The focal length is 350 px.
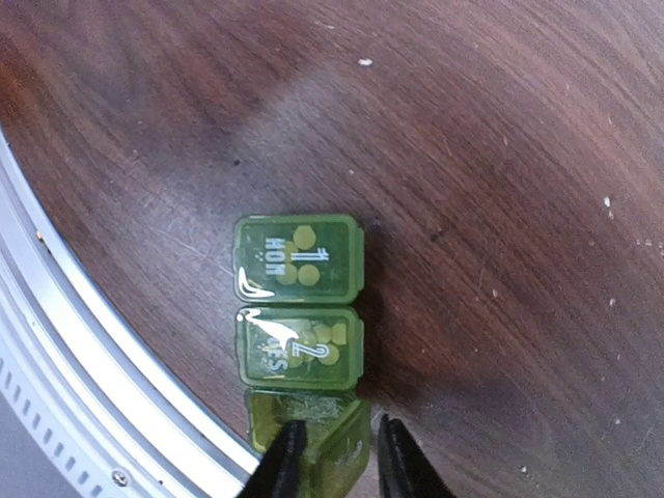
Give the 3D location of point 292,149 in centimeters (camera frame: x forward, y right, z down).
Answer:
(13.4, -1.8, -3.8)

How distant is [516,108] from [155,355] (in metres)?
0.19

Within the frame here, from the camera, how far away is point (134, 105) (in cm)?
14.0

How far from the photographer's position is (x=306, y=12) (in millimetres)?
134

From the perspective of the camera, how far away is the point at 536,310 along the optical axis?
0.412 feet

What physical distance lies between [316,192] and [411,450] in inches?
3.73

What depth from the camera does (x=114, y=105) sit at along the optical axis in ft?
0.46

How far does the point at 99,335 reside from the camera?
14.0cm

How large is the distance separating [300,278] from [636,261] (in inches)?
5.90

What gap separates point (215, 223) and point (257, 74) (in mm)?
66

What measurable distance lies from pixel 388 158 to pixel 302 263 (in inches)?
2.12

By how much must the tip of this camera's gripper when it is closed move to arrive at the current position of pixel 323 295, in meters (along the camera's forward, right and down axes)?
(0.017, -0.006, -0.039)

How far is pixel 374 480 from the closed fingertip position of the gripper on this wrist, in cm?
6.3

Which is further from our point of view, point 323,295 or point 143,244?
point 143,244

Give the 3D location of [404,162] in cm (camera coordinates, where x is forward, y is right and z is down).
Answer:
(13.0, 2.6, -3.2)

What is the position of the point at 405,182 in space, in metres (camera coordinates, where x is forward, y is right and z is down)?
(0.130, 0.026, -0.024)

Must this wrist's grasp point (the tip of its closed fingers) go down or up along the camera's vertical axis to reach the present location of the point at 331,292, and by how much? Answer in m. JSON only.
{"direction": "up", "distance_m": 0.040}

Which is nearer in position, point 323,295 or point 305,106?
point 323,295

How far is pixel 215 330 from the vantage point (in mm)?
136

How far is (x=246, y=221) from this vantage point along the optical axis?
4.38 inches

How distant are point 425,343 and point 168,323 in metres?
0.11

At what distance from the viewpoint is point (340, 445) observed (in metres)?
0.09

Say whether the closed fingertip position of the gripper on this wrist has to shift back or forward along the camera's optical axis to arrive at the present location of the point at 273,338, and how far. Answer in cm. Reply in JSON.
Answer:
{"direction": "forward", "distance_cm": 1.8}

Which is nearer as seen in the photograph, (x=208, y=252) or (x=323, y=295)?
(x=323, y=295)

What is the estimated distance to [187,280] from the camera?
0.14 metres
